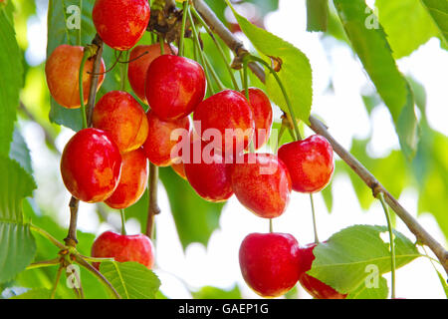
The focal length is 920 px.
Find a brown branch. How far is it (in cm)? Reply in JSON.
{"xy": [90, 112], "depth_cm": 32.2}
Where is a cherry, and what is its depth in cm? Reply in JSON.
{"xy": [91, 165], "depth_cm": 30.3}
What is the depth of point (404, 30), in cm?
42.5
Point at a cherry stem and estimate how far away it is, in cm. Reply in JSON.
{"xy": [390, 240], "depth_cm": 33.7}
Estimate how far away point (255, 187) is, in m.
0.314
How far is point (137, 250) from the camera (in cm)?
36.4
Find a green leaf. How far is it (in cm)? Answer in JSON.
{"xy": [357, 256], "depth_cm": 34.2}
